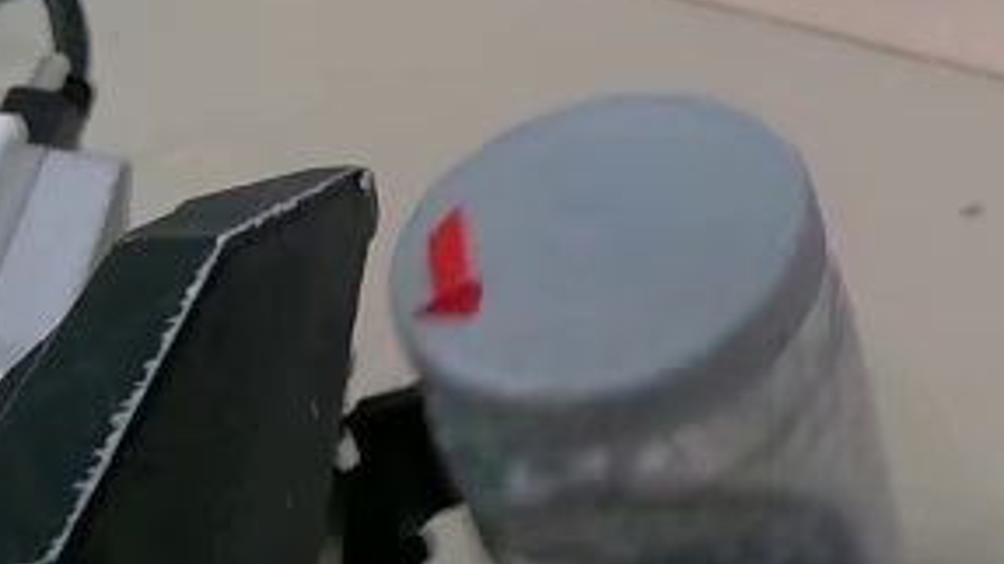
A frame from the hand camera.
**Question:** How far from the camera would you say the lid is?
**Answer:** 17.6 cm.

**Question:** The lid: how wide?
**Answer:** 5.6 cm.

